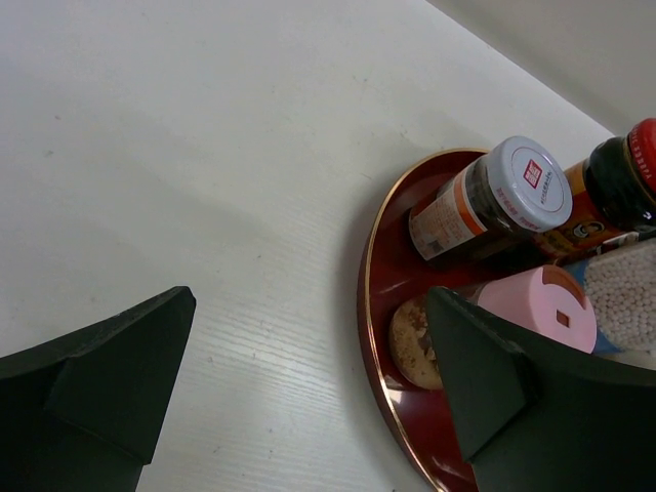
What's the camera depth reading for the point at (523, 152)?
around 24 centimeters
What's the camera depth reading for the point at (398, 454)?
around 25 centimeters
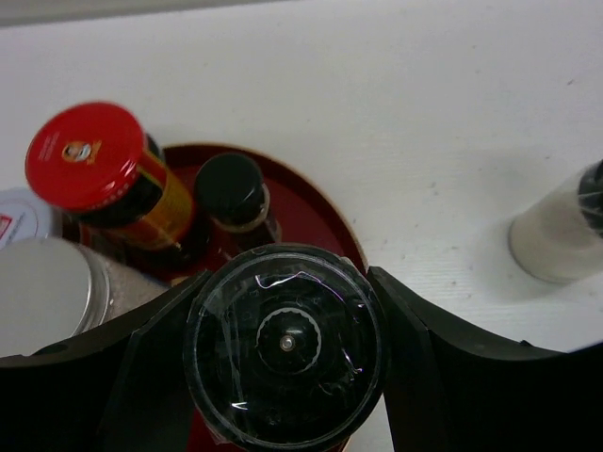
What's the camera depth reading for the point at (242, 404)?
around 10 centimeters
What's the camera depth reading for the point at (530, 276)?
around 29 centimeters
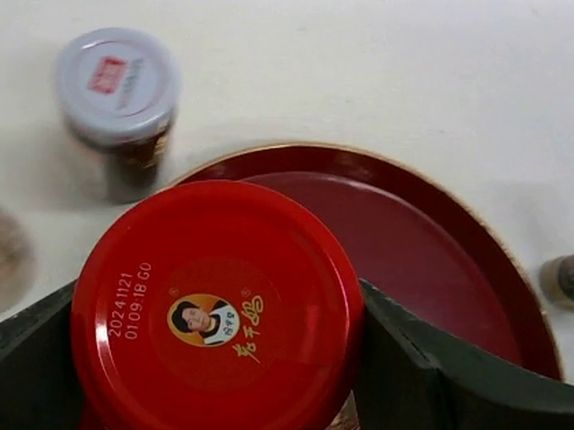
What's the camera depth reading for the point at (300, 169)?
around 37 centimeters
What's the camera depth reading for the point at (150, 348)?
around 11 centimeters
